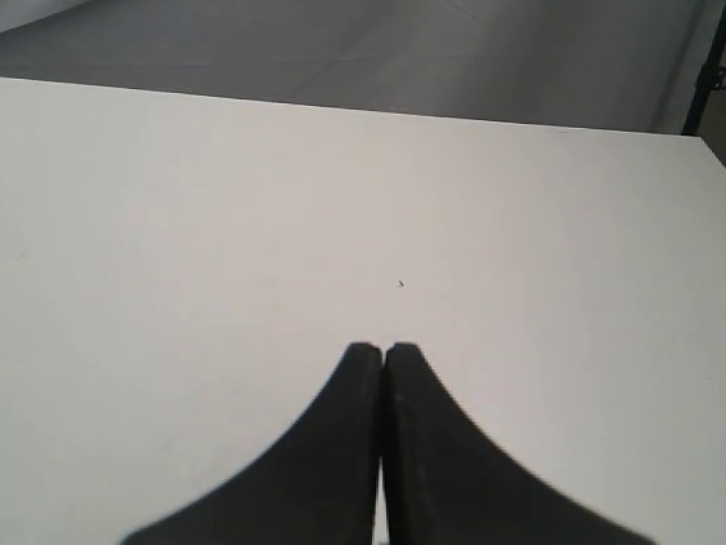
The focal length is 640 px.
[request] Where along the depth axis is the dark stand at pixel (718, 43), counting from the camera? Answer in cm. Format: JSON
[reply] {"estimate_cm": 100.2}
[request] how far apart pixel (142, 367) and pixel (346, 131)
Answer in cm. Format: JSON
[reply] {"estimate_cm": 34.4}
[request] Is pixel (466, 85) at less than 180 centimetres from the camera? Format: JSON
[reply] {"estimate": true}
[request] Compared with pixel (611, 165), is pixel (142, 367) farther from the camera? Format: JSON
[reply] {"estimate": false}
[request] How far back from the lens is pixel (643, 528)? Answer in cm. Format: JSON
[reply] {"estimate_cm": 29.8}
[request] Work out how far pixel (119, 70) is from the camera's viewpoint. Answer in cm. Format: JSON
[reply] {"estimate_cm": 118.0}
